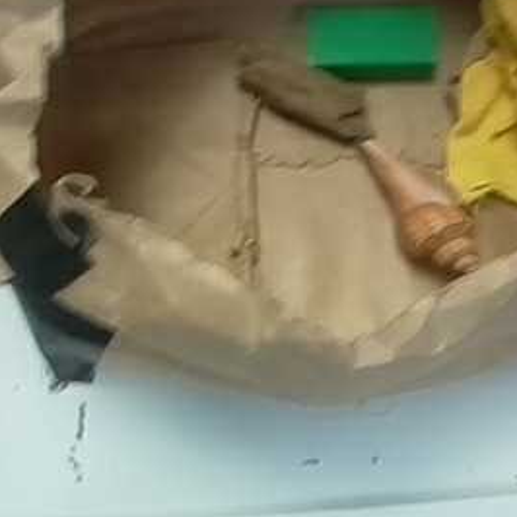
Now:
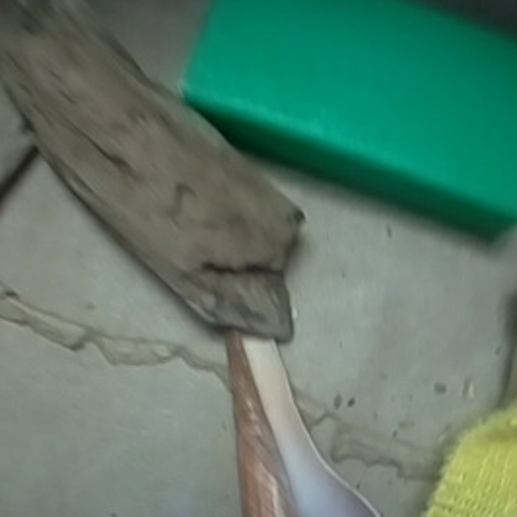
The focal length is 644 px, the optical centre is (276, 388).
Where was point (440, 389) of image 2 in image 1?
[434, 136]
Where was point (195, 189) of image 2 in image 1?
[330, 90]
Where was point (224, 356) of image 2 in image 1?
[356, 151]
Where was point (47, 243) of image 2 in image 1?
[278, 136]
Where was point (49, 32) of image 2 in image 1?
[265, 58]
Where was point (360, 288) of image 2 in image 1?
[393, 111]
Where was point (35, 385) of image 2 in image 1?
[294, 184]
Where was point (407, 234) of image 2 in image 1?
[401, 87]
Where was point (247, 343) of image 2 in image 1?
[363, 141]
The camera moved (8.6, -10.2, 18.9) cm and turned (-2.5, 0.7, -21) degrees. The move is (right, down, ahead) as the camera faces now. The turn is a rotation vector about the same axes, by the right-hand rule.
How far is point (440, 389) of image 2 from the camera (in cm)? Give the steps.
In image 1: (434, 136)
Lens distortion: small
Without the rotation = (434, 136) rotated by (2.5, -0.7, 21) degrees = (514, 178)
Disparity in y = 178 - 389 = -211 px
Pixels from centre = 178 - 388 = -210 px
Depth = (focal length * move down - pixels from centre * move ahead) / disparity = (644 * (-10.2) - (-210) * 18.9) / (-211) = (-6568.8 - (-3969)) / (-211) = -2599.8 / (-211) = 12.3 cm
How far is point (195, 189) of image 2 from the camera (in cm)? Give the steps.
In image 1: (330, 90)
Lens distortion: too large to triangulate
Depth ~ 10.3 cm
